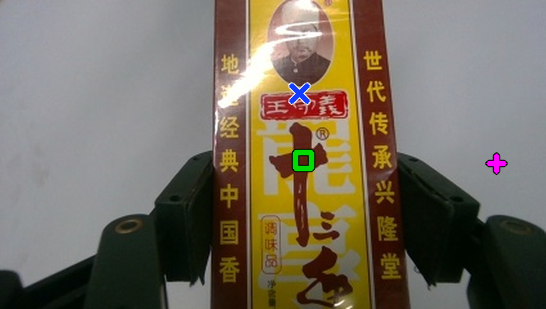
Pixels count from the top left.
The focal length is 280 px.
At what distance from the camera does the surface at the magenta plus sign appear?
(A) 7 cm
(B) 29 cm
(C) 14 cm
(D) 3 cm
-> (C)
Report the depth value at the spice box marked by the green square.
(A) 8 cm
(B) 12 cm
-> (A)
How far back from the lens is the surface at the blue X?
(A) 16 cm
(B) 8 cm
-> (B)
